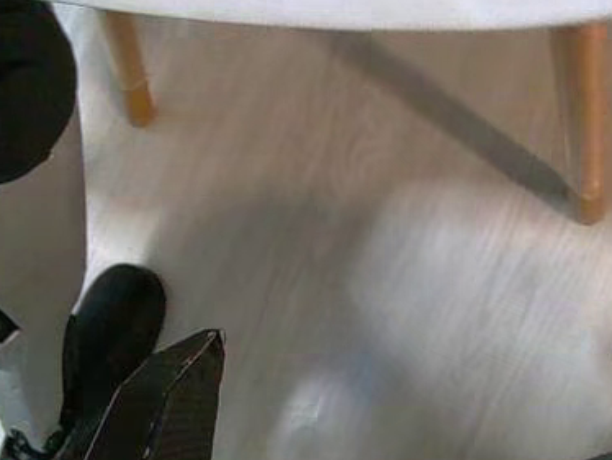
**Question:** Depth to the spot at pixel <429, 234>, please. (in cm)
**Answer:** That's 56.2 centimetres.

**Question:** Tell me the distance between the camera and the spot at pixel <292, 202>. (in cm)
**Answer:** Maybe 60.0 centimetres.

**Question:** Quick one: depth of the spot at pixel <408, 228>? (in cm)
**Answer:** The depth is 56.8 centimetres.

